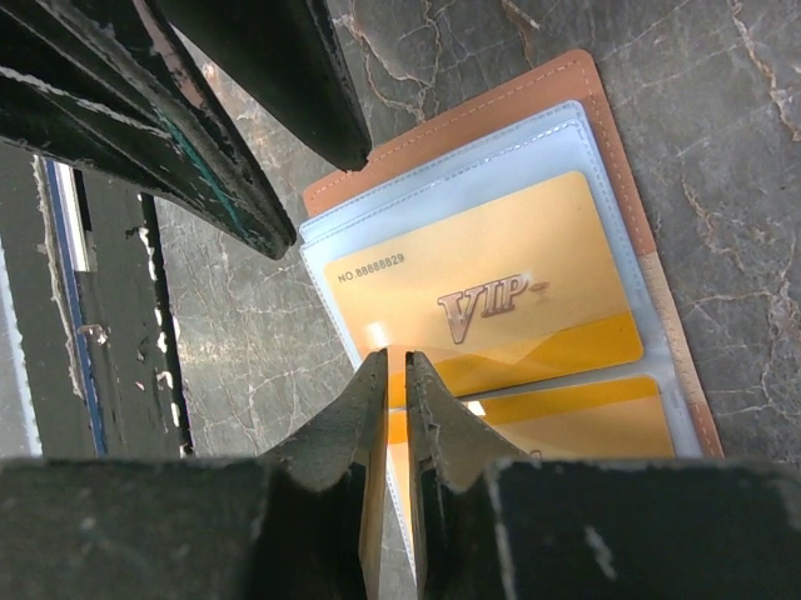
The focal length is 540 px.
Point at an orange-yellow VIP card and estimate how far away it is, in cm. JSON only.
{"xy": [487, 290], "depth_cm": 15.6}
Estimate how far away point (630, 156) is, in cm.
14.6
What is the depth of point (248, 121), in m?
0.205
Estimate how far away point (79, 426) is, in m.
0.281
